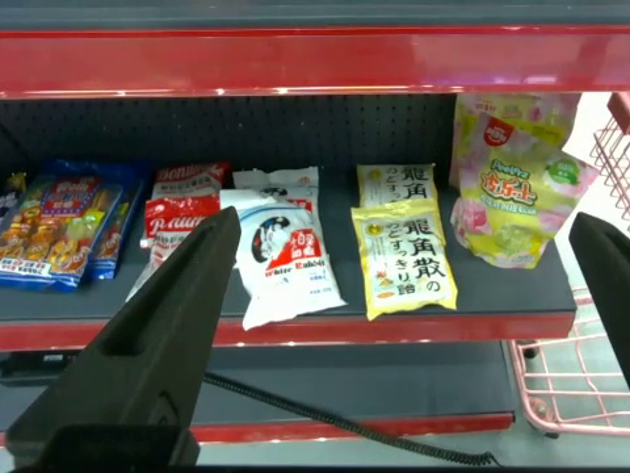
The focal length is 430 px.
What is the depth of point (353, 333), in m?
0.586
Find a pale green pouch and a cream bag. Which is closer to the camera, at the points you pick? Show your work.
Pale green pouch: at (515, 178), depth ≈ 54.6 cm
Cream bag: at (403, 256), depth ≈ 61.7 cm
Comparison: 54.6 < 61.7
Closer: pale green pouch
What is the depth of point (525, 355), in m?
1.004
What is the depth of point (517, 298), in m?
0.611
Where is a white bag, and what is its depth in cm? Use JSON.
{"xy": [285, 256], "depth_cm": 58.3}
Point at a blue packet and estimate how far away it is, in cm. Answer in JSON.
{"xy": [55, 224], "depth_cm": 63.4}
